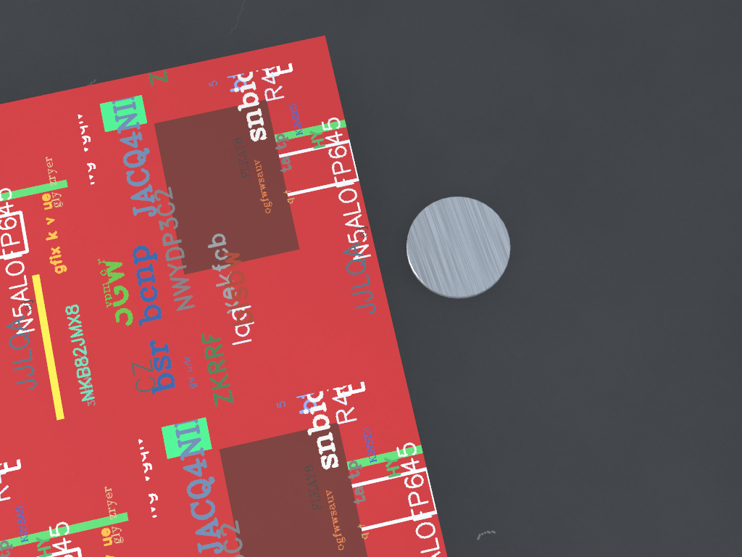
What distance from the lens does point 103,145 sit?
0.306 meters

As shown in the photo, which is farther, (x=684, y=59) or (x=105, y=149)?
(x=684, y=59)

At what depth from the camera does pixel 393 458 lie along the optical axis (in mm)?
289

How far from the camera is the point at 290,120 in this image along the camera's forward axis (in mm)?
307

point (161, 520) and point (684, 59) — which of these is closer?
point (161, 520)

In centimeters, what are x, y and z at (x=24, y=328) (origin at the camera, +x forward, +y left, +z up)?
(29.6, 8.0, -1.2)

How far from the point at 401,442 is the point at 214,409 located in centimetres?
4.3

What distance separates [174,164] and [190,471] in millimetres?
72

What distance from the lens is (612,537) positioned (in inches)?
11.93

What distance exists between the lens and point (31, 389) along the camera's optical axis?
293 millimetres

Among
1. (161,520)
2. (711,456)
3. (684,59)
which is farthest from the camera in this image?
(684,59)

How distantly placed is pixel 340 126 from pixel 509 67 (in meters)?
0.052

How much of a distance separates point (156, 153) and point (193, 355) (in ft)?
0.163

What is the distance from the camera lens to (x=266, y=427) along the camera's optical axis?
0.954 feet

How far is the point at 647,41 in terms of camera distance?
331 millimetres

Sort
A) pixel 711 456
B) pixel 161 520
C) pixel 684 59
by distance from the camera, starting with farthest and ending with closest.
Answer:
1. pixel 684 59
2. pixel 711 456
3. pixel 161 520

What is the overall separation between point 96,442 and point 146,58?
102 millimetres

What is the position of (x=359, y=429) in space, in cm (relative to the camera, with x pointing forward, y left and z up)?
(29.1, 0.3, -3.4)

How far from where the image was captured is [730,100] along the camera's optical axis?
327 mm

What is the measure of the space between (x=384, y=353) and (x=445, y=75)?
7.9cm

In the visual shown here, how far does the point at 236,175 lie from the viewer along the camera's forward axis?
30.4 centimetres

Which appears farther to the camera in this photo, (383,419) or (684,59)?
(684,59)

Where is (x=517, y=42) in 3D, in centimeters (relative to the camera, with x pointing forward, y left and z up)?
(33.1, -3.8, 6.1)
